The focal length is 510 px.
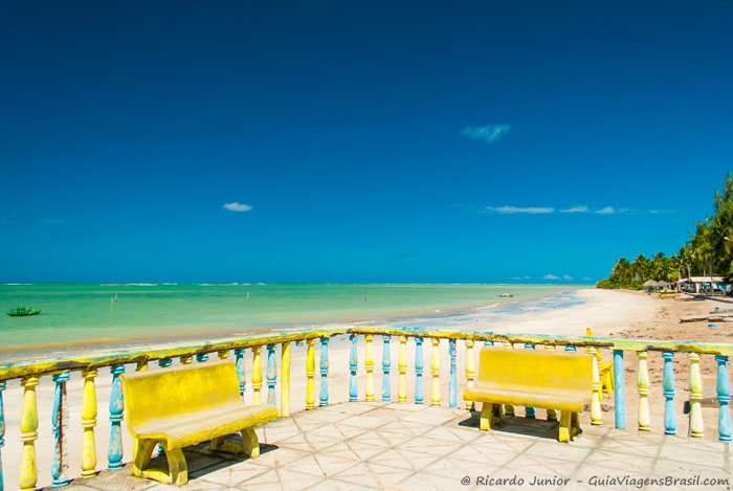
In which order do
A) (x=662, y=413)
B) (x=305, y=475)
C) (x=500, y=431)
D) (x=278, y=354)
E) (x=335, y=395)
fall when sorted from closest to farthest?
(x=305, y=475), (x=500, y=431), (x=662, y=413), (x=335, y=395), (x=278, y=354)

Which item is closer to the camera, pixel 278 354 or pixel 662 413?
pixel 662 413

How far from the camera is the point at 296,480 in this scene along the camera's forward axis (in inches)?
158

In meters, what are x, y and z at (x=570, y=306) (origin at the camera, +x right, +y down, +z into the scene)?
(21.31, 6.36, 52.88)

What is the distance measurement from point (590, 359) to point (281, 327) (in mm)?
26606

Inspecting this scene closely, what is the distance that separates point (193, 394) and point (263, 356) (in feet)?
43.9

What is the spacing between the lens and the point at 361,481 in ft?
13.1

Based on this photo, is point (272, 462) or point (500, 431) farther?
point (500, 431)

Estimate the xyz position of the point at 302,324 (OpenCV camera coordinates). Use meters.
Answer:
(-4.07, 4.96, 31.91)

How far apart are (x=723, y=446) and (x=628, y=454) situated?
3.20 ft

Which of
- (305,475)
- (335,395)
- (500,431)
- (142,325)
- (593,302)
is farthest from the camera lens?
(593,302)

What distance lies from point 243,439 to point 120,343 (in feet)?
70.6

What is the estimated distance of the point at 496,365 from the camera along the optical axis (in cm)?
541

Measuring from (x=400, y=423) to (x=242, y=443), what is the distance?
182cm

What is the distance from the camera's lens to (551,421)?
563 centimetres

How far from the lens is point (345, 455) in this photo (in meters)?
4.58

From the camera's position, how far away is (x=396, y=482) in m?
3.97

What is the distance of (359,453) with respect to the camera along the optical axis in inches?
182

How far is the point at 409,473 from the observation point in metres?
4.14

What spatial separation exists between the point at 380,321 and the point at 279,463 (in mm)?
28230

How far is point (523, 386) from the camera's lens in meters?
5.25

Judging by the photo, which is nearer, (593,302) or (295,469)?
(295,469)

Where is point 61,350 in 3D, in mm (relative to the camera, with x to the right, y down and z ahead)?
(-12970, 4449, 21469)
